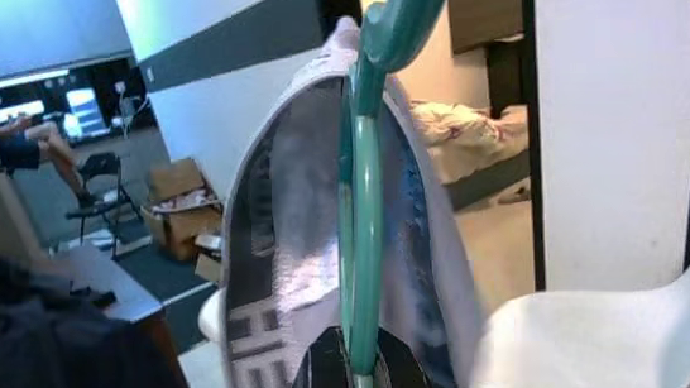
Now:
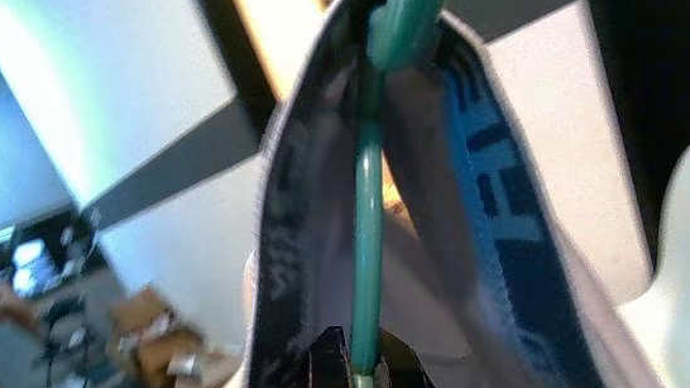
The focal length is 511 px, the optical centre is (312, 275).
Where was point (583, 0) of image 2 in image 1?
out of view
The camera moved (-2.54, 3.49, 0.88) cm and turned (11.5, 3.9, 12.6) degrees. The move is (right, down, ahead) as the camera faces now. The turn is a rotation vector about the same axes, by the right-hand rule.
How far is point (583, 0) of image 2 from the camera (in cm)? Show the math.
Match in image 1: out of view, so can't triangulate
Estimated depth ≈ 84.6 cm
